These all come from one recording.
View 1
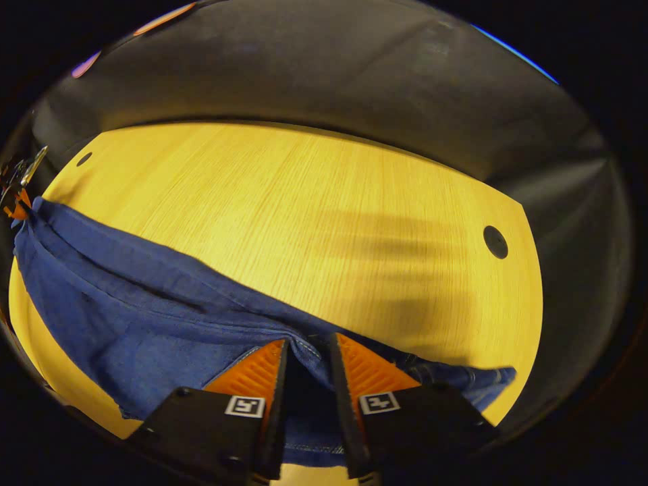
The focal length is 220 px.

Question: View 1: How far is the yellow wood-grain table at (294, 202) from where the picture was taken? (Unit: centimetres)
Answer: Approx. 20.7cm

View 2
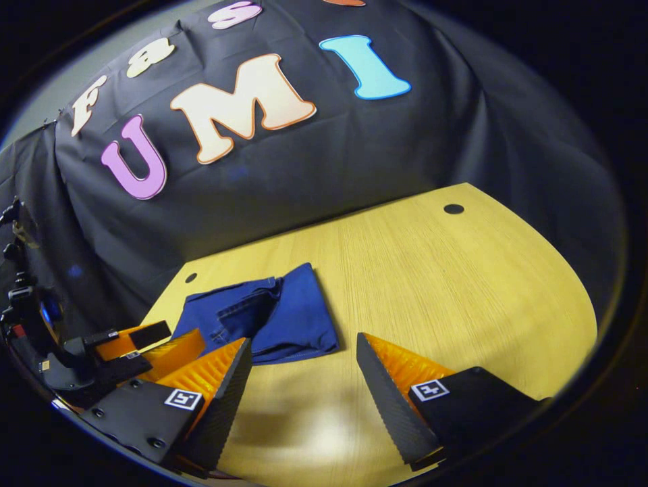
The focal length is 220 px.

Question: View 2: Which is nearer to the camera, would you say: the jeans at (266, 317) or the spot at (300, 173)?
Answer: The jeans at (266, 317)

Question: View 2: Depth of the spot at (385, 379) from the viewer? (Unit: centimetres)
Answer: Approx. 8.9cm

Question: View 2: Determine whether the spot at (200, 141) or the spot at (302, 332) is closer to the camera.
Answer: The spot at (302, 332)

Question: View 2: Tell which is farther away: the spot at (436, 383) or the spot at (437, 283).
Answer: The spot at (437, 283)

